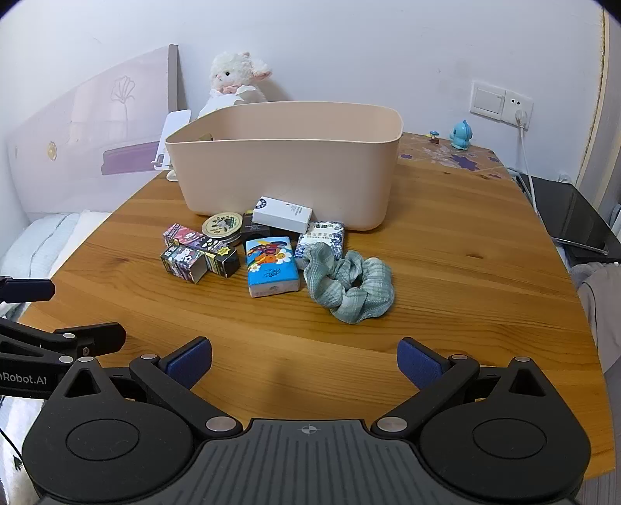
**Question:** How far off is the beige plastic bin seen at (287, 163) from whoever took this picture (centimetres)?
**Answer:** approx. 28.3 centimetres

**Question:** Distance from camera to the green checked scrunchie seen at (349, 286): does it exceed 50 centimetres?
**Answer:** no

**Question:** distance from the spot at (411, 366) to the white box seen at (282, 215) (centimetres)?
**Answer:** approx. 22.6 centimetres

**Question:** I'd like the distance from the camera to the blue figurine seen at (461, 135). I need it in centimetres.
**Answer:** approx. 55.2 centimetres

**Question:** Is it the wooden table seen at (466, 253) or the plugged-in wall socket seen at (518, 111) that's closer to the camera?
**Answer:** the wooden table

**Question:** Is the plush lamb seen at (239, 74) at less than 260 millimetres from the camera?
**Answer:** no

